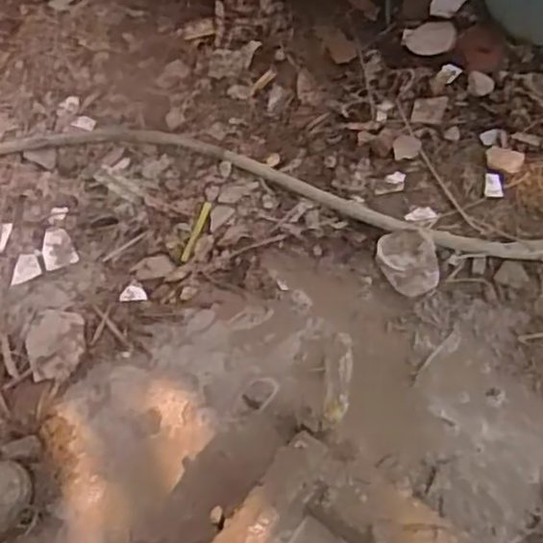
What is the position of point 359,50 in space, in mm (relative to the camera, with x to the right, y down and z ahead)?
(158, -394, 1252)

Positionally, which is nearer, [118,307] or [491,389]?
[491,389]

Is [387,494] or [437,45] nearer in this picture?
[387,494]

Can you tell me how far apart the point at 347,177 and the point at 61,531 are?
0.62 m

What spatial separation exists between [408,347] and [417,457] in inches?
5.86

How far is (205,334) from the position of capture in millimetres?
1009

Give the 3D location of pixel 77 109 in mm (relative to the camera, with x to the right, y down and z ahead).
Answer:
(-332, -281, 1260)

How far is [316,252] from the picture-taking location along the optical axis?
3.432ft

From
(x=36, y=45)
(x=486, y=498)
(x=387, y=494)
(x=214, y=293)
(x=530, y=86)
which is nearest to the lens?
(x=387, y=494)

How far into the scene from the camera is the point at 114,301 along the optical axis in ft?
3.50

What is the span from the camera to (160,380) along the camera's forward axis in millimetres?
989

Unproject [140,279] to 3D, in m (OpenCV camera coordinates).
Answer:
(-0.188, 0.010, 1.077)

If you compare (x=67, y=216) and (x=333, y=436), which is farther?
(x=67, y=216)

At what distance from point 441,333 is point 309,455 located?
30.0cm

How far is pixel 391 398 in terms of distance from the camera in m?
0.91

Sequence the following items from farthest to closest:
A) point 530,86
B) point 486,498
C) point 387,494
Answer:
point 530,86 > point 486,498 > point 387,494

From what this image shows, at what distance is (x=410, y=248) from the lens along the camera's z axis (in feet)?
3.25

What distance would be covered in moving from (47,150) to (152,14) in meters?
0.36

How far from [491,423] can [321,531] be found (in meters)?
0.27

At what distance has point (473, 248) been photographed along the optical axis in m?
0.99

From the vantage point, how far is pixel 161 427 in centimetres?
94.9

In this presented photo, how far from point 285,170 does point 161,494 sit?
0.51 metres

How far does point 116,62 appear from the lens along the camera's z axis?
4.323 feet
